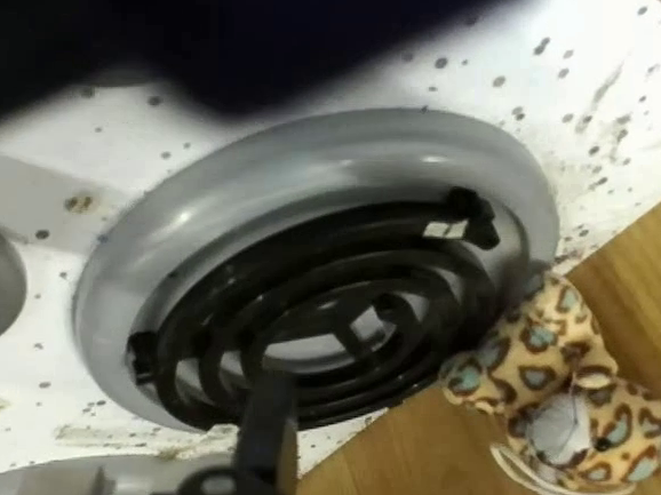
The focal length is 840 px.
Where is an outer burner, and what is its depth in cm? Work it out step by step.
Position in the image: (324, 258)
Endpoints: (82, 352), (549, 191)
Apparent size = √((549 - 82)² + (352 - 191)²) = 494 px
True size ≈ 11.8 cm
Distance = focal length · true size / apparent size = 840 · 11.8 / 494 = 20.1 cm
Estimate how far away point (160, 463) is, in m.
0.27
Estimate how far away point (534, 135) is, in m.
0.20
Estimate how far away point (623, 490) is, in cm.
22.5
